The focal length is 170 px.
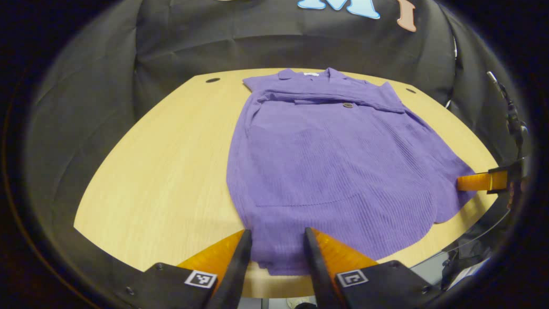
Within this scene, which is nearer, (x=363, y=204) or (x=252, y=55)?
(x=363, y=204)

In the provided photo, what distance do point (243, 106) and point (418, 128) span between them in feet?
1.390

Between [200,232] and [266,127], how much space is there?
218 millimetres

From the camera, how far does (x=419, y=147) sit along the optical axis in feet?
0.789

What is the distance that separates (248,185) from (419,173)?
10.29 inches

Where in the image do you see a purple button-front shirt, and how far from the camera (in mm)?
(331, 164), 223 mm

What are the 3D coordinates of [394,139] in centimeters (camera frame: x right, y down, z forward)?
(22.6, -3.3, 26.0)

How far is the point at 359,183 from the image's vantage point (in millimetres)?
193

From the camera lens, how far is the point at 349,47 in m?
0.577

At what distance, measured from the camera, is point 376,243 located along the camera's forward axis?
129 mm

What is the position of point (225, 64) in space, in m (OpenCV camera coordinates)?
(-0.243, -0.503, 0.700)

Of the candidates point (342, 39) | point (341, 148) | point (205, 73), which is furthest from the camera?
point (205, 73)

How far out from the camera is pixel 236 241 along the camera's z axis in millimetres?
117

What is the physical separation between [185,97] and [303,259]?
1.855 feet

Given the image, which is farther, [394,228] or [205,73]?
[205,73]

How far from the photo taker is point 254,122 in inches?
12.27

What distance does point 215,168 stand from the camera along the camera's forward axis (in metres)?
0.232

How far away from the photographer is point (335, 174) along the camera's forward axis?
0.683 feet
